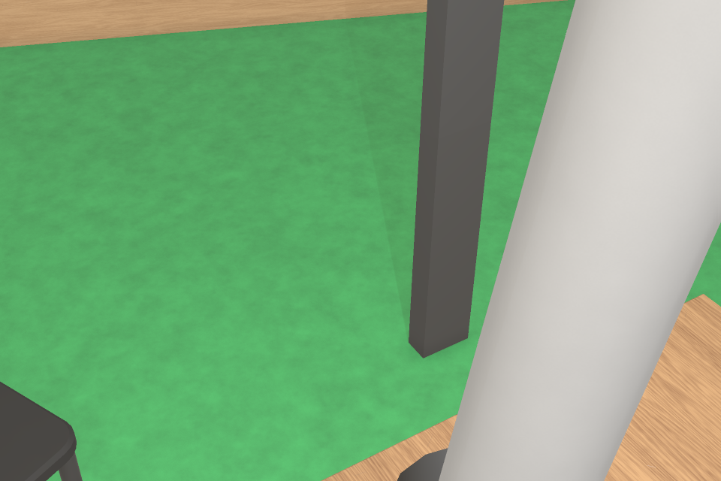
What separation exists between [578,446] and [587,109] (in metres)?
0.168

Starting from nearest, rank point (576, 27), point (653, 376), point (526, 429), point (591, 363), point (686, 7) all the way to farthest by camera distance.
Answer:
point (686, 7) < point (576, 27) < point (591, 363) < point (526, 429) < point (653, 376)

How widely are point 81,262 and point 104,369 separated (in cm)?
37.8

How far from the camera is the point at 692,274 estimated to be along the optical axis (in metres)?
0.401

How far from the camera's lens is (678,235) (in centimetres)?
37.2

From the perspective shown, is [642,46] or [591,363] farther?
[591,363]

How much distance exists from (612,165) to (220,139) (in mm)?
2526

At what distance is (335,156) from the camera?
2.756 meters

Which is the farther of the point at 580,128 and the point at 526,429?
the point at 526,429

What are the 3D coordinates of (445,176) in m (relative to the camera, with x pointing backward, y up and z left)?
(-1.852, 0.120, -0.161)

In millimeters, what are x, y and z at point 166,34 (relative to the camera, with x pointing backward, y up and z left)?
(-3326, 696, 658)

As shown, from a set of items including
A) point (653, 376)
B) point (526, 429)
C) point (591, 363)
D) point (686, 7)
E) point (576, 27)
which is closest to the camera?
point (686, 7)

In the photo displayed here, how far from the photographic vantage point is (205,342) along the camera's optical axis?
85.60 inches

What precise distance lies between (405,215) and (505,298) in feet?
6.960

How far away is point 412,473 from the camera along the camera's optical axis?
0.598 metres

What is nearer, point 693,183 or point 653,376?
point 693,183

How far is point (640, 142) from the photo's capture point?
347 mm

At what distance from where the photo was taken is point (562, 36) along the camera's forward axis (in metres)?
3.344

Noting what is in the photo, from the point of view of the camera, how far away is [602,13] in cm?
33.7

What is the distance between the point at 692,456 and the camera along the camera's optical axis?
900 millimetres

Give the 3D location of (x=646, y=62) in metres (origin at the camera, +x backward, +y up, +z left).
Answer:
(-0.331, 0.060, -0.096)

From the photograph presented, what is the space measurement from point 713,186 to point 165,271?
2090mm

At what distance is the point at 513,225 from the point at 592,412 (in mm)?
91
